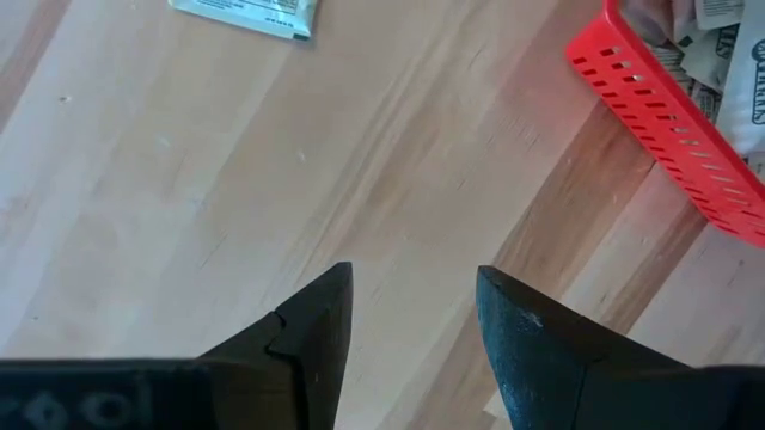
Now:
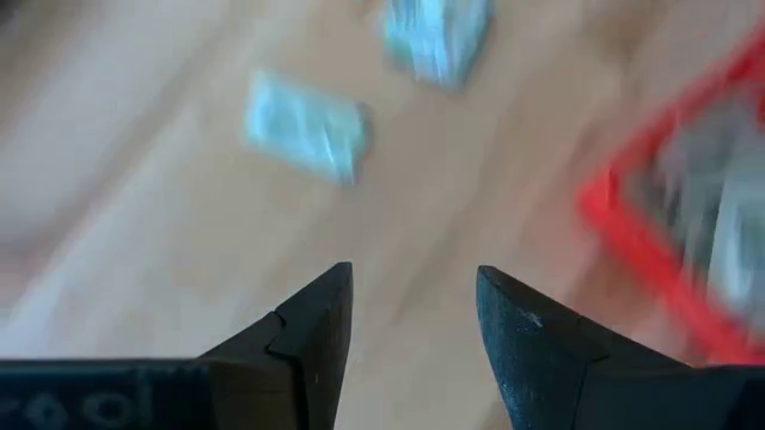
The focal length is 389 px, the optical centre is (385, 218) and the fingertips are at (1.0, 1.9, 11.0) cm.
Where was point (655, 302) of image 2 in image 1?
[655, 161]
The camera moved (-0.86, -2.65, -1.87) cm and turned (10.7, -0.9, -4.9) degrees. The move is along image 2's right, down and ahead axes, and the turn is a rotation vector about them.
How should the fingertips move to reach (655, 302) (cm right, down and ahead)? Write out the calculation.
Match in image 1: (655, 161)
Lens distortion: small
Without the rotation = (655, 161) rotated by (-10.7, 0.9, 4.9) degrees = (664, 257)
Disparity in y = 257 - 302 = -45 px
Pixels from centre = 257 - 218 = 39 px
Depth = (focal length * move down - pixels from centre * move ahead) / disparity = (389 * (-2.65) - 39 * (-1.87)) / (-45) = (-1030.85 - (-72.93)) / (-45) = -957.92 / (-45) = 21.3 cm
Right of the camera ~ 15.0 cm
Down from the camera ~ 4.7 cm
From the fingertips = (right, down, depth) - fingertips = (15.0, 4.7, 21.3) - (1.0, 1.9, 11.0) = (14.0, 2.8, 10.3) cm
Between the fingers? no
